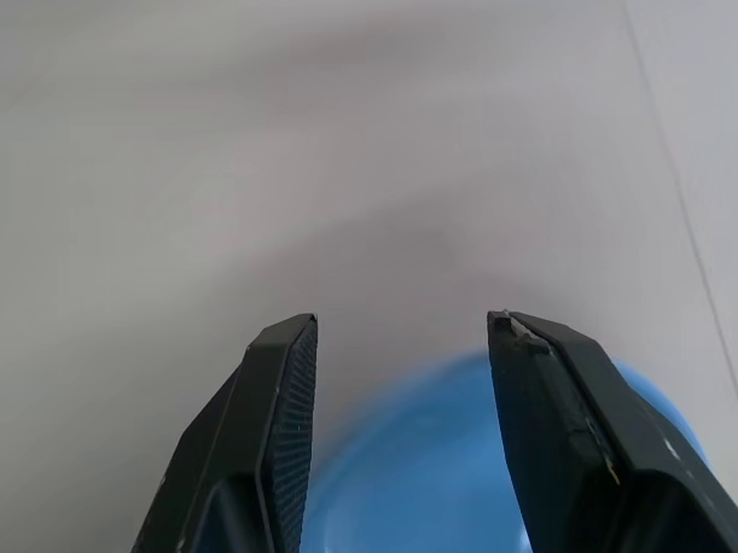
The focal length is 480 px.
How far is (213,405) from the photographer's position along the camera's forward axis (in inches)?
2.62

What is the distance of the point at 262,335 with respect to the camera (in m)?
0.08

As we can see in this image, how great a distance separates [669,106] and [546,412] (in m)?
0.22

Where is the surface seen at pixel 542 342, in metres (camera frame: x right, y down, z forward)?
(0.028, 0.010, 0.076)

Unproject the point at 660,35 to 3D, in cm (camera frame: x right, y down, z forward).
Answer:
(13.5, -11.2, 22.0)

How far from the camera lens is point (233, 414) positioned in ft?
0.21

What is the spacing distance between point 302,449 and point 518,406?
0.04 m

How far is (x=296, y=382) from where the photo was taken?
0.08 meters

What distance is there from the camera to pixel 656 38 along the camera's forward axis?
219 millimetres

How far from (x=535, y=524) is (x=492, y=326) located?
0.117 feet

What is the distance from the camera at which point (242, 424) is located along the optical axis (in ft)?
0.21

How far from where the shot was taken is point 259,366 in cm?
7.2

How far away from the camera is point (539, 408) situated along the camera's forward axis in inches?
2.83

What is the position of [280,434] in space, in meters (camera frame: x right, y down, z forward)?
(-0.012, 0.022, 0.065)

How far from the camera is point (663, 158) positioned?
0.732ft

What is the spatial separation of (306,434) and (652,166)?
0.21 metres

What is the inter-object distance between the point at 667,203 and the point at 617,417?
20.3 centimetres
